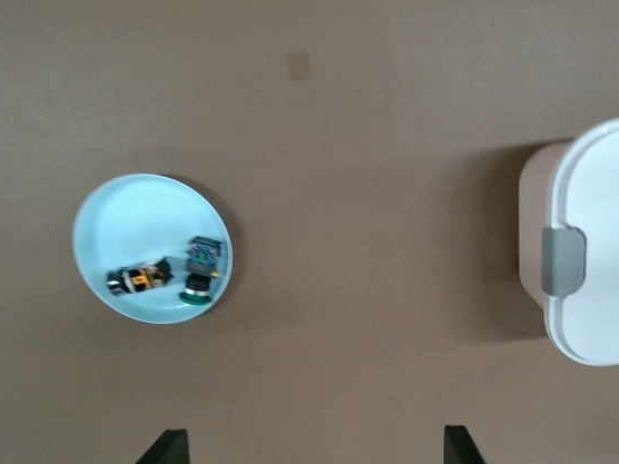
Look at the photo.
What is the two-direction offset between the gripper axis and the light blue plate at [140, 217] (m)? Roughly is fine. left by 0.24 m; up by 0.10 m
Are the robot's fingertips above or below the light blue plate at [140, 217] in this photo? below
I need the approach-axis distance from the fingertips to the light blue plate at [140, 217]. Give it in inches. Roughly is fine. 14 in
